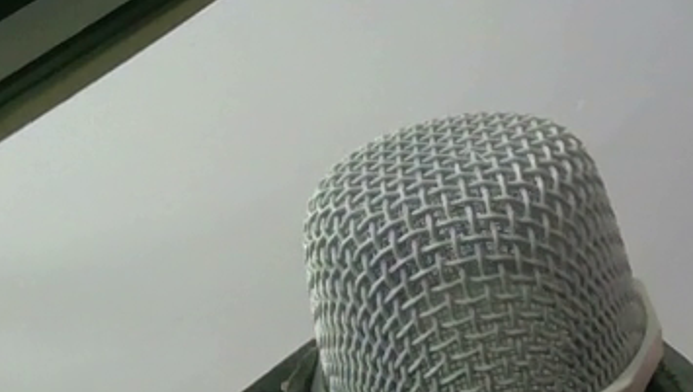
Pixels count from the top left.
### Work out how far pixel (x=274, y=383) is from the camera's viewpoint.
Roughly 11.8 centimeters

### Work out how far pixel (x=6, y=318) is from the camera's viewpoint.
Roughly 91.3 centimeters

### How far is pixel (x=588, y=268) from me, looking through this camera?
Roughly 10.4 centimeters

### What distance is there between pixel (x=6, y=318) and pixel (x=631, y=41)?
Roughly 72.6 centimeters

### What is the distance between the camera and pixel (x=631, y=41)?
Roughly 93.2 centimeters

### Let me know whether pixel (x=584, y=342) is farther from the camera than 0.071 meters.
Yes

